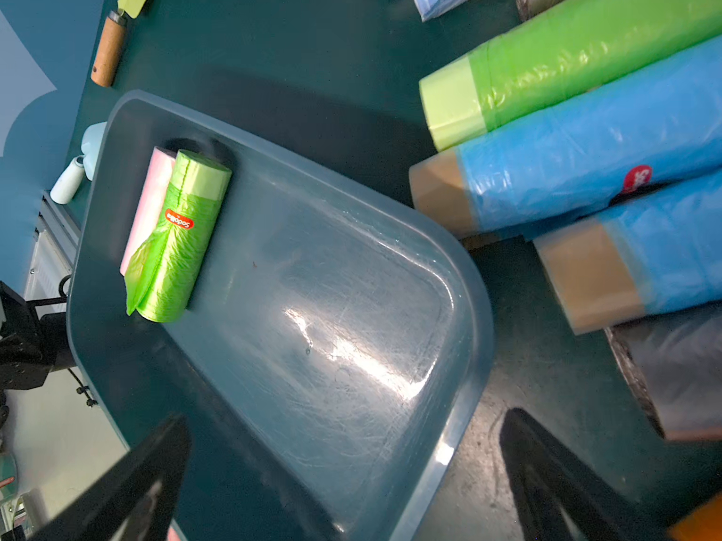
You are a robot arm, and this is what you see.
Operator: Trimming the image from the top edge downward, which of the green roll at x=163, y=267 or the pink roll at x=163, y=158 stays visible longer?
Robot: the green roll
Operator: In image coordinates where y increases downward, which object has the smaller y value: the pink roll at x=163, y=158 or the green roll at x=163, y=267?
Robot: the pink roll
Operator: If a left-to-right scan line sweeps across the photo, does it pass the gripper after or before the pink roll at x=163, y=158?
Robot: after
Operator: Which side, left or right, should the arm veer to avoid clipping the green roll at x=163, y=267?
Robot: right
